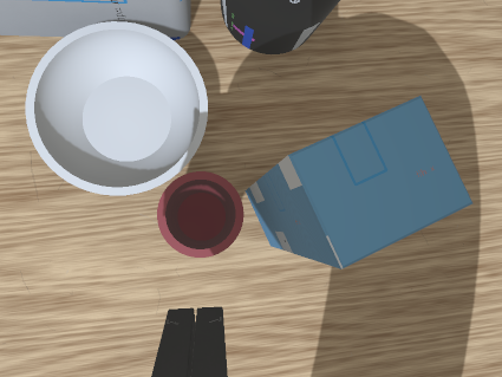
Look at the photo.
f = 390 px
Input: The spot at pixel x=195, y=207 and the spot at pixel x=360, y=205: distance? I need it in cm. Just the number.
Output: 12
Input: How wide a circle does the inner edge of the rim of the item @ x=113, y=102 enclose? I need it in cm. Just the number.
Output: 8
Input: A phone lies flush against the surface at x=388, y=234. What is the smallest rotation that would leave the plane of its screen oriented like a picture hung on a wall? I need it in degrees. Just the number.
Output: 89
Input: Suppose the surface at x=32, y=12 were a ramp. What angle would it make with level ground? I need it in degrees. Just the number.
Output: 90
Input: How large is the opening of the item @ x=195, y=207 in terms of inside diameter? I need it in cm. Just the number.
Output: 3
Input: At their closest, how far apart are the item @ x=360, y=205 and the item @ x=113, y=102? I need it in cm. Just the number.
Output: 3
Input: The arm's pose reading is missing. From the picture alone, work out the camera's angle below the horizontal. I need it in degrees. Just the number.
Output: 81
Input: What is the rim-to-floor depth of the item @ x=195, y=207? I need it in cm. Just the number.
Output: 5
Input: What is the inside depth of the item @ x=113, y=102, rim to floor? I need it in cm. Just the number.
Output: 2
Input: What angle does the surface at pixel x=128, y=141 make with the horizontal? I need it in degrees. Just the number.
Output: 0
